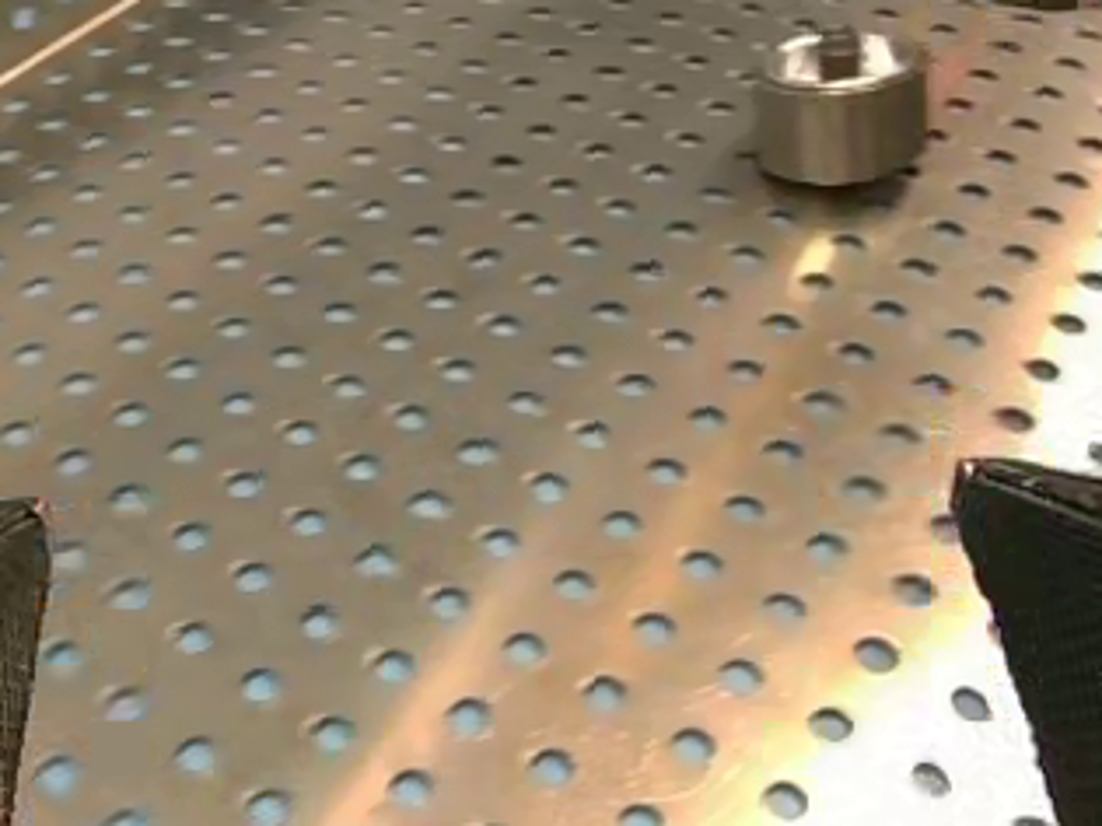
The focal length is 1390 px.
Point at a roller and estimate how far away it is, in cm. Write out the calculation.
Location: (837, 106)
Edge pixels: (757, 108), (925, 108)
Span in the image = 925 - 757 = 168 px
Actual span ≈ 3.4 cm
Depth = focal length · actual span / span in the image = 1390 · 3.4 / 168 = 28.1 cm
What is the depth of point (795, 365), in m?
0.248
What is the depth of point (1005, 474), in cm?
10.0
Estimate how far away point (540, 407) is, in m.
0.247
